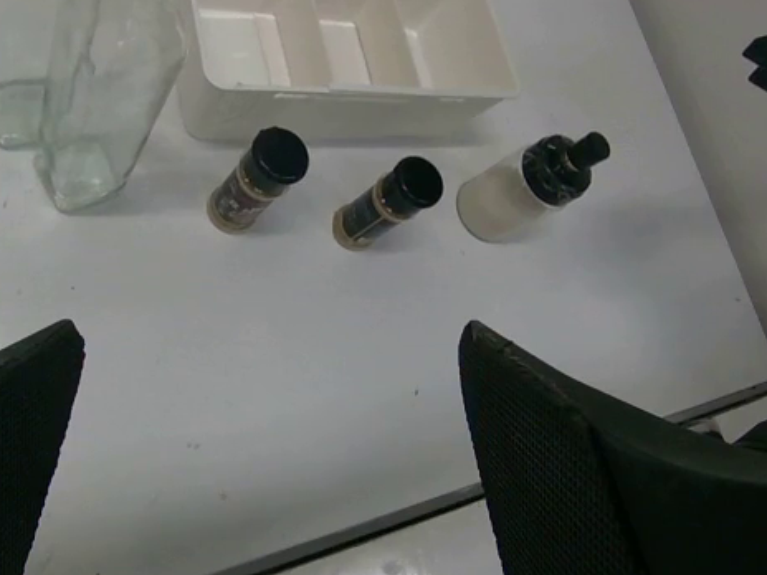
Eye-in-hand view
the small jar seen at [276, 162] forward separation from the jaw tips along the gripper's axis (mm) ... 232
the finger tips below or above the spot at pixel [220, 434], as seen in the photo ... above
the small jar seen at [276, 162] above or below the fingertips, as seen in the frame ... above
